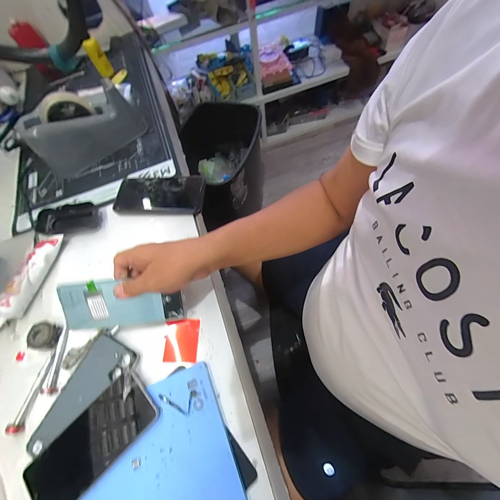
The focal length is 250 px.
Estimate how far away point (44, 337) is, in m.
0.37
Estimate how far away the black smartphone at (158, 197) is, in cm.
47.7
